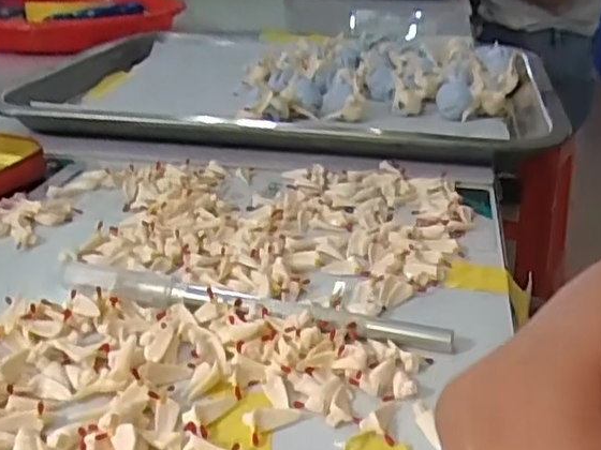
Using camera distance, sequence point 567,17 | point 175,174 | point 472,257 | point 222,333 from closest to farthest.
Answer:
point 222,333
point 472,257
point 175,174
point 567,17

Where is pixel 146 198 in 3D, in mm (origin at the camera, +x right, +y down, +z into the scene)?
(-74, -13, 336)

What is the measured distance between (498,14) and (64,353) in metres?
1.278

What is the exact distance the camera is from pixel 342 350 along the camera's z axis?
0.221 metres

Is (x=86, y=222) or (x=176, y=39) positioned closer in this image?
(x=86, y=222)

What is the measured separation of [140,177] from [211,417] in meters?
0.187

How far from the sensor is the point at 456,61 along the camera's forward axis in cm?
52.1

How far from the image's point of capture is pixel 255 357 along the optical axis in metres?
0.222

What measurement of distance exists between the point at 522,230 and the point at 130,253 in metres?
1.314

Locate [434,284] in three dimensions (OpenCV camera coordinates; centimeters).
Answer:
(5.3, 2.3, 26.8)

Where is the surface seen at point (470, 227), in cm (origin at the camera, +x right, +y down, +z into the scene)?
(7.8, 0.1, 31.2)

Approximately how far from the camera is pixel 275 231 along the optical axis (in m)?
0.302

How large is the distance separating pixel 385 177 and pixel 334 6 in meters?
0.729

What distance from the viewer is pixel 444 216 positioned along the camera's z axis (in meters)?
0.317

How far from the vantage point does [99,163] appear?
398 millimetres

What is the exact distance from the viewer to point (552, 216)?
1.468m

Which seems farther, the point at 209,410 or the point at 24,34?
the point at 24,34

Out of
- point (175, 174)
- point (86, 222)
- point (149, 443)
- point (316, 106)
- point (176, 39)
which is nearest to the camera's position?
point (149, 443)

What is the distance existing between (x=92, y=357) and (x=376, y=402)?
0.092 meters

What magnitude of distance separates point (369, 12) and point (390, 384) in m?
0.898

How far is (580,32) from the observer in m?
1.258

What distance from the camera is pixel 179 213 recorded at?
12.58 inches

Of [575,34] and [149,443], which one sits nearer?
[149,443]
